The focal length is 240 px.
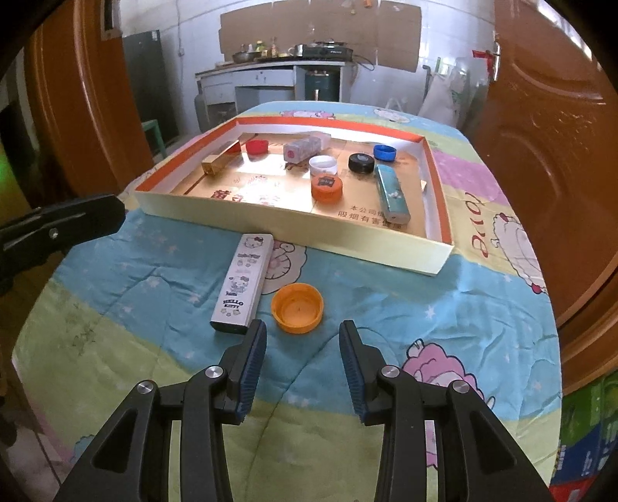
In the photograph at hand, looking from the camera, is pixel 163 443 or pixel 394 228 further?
pixel 394 228

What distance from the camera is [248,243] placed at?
0.566 ft

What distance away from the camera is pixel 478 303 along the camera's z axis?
0.143 meters

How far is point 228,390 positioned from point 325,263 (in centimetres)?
11.6

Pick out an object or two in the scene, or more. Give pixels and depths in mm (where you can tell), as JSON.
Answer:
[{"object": "tabletop", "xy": [386, 294], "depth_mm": 147}, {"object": "gas stove", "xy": [328, 48]}, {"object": "plain counter", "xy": [255, 72], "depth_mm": 1262}]

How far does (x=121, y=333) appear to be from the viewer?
13.4cm

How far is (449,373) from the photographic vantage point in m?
0.113

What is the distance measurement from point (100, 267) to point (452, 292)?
0.312 meters

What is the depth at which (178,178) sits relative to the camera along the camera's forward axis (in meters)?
0.256

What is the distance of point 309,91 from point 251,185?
1.653 meters

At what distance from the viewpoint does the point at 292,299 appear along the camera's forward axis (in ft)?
0.480

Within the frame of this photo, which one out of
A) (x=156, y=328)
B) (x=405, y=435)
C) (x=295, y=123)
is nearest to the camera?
(x=405, y=435)

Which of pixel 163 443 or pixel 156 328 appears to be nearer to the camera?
pixel 163 443

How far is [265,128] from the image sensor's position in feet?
1.098

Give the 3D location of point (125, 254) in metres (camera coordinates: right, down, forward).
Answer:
(-0.174, -0.010, 0.184)

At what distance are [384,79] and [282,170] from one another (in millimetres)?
1921

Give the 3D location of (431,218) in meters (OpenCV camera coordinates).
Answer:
(0.115, -0.042, 0.193)

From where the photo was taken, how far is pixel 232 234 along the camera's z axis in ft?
0.632
